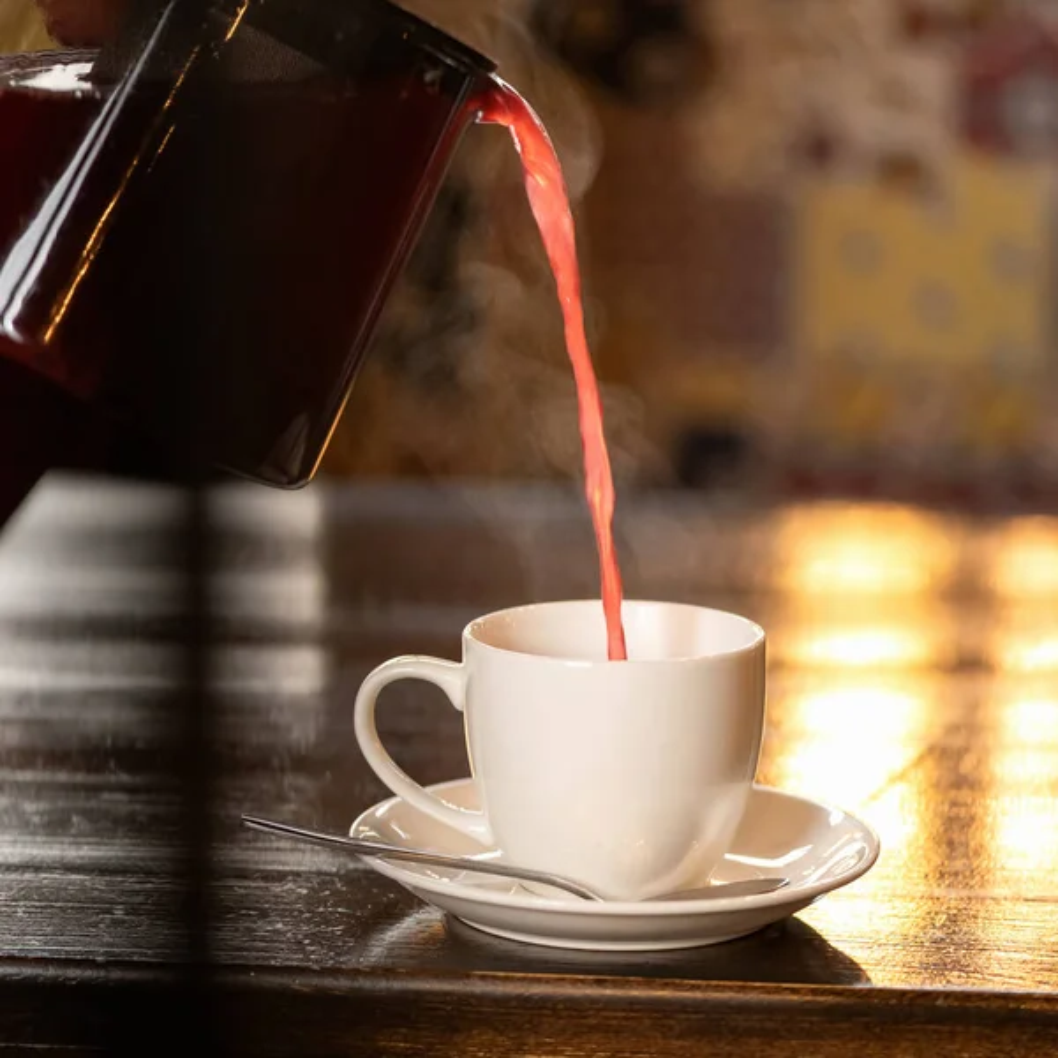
<question>I'd like the distance from the camera to the white saucer at (x=619, y=923). Reply in plain English.</question>
<answer>Depth: 26.1 inches.</answer>
<question>How far back from the lens is the cup rim at (x=561, y=660)? Reply in plain English.</question>
<answer>It's about 27.1 inches away.</answer>
<question>Along the viewing direction, how far away is the white ceramic cup at (x=596, y=737)? Reply in plain English.</question>
<answer>Estimated at 27.1 inches.</answer>
<question>What is the distance between the camera and the cup handle at (x=387, y=764)? Reply in plain English.</question>
<answer>The camera is 29.3 inches from the cup handle at (x=387, y=764).</answer>
<question>How much extra distance from the camera does the point at (x=27, y=759) have compared with the metal spoon at (x=501, y=868)? Reply in plain English.</question>
<answer>Approximately 6.1 inches.</answer>
